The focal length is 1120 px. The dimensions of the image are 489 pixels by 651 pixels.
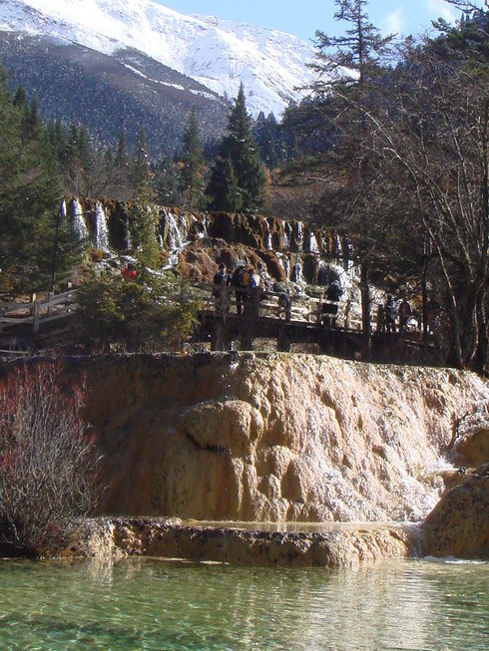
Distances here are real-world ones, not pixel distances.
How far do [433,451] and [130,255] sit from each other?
30354 mm

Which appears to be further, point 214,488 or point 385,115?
point 385,115

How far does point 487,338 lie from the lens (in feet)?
83.4

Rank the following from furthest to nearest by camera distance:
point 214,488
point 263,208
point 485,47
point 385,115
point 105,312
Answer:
point 263,208
point 485,47
point 105,312
point 385,115
point 214,488

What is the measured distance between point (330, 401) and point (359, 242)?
37.2ft

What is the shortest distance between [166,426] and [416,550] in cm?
537

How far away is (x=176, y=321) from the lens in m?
33.6

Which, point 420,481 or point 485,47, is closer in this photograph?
point 420,481

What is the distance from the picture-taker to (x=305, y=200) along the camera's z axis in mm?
57713

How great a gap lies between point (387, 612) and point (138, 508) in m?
8.50

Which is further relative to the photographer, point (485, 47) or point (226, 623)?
point (485, 47)

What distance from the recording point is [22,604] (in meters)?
10.9

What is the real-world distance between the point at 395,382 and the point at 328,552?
6.93m

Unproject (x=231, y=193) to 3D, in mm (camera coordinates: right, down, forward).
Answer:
(-903, -8814, 74416)

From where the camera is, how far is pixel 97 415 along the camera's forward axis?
2112 cm

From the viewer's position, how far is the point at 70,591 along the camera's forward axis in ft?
38.5

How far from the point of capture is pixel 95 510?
61.6ft

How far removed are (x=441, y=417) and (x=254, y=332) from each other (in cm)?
1535

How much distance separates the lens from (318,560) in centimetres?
1422

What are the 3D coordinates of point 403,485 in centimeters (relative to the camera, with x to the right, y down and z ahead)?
(276, 274, 1965)

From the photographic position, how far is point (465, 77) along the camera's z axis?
1032 inches

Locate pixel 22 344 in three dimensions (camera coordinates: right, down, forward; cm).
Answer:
(-704, 57, 3589)

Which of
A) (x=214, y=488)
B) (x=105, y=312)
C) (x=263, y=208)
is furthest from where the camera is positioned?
(x=263, y=208)
